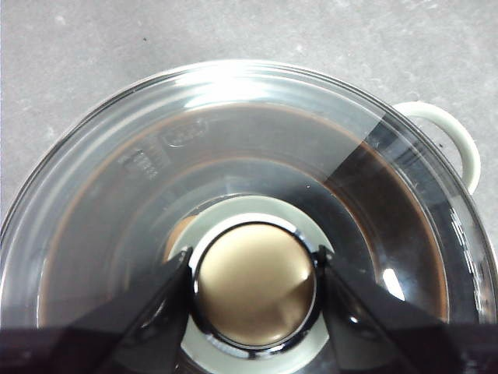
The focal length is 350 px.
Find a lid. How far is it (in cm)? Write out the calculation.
Location: (203, 135)
Opposite edges: (19, 195), (464, 190)
Span in pixels = √((464 − 19)² + (195 − 190)²) = 445 px
Actual span ≈ 19.6 cm
Depth = focal length × actual span ÷ span in pixels = 350 × 19.6 ÷ 445 = 15.4 cm
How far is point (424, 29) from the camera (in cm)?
37.3
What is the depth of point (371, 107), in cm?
17.0
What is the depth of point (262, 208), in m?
0.132
